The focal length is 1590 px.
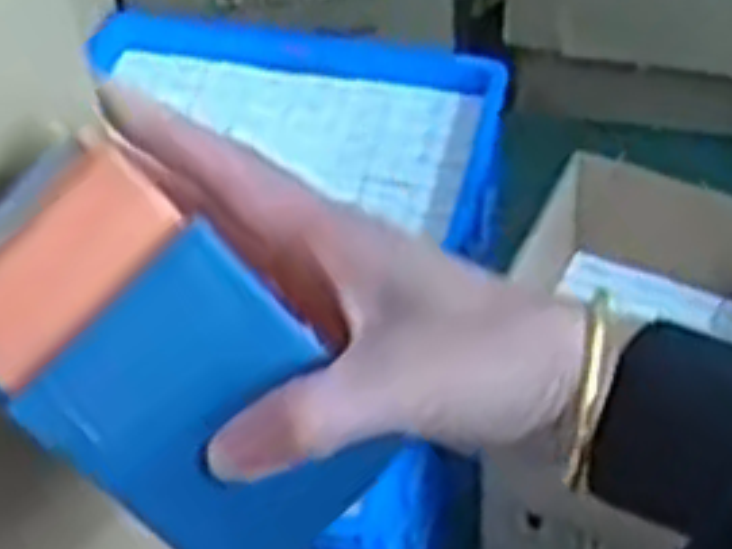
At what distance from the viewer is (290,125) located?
6.098 ft

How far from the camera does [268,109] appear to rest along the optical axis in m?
1.871

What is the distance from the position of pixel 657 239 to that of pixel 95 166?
1198 millimetres

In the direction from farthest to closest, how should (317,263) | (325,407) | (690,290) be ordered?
(690,290) → (317,263) → (325,407)

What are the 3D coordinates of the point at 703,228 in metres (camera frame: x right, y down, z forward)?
(0.332, -0.046, 1.550)

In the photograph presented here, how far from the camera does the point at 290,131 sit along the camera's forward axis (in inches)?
72.93

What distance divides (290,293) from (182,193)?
0.046 meters

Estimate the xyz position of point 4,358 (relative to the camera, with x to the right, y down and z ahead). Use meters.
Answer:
(-0.098, 0.023, 0.452)

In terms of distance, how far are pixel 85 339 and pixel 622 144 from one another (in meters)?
1.950

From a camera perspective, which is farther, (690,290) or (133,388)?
(690,290)

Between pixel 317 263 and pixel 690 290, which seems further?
pixel 690 290

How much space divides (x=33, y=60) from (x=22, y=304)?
2.77 inches

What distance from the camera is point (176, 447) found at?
46.5cm

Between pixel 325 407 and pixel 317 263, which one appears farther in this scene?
pixel 317 263

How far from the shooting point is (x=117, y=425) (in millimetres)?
460

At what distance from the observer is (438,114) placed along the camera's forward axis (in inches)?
69.99

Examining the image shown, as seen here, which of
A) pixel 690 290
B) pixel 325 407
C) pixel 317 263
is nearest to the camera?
pixel 325 407

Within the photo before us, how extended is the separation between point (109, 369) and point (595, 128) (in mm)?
1933

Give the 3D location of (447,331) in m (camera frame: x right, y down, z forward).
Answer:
(0.023, 0.016, 0.456)

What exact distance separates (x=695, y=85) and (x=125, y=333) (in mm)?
1907

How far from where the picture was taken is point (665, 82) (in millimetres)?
2285

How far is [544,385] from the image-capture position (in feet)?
1.573

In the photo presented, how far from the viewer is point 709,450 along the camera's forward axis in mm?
466
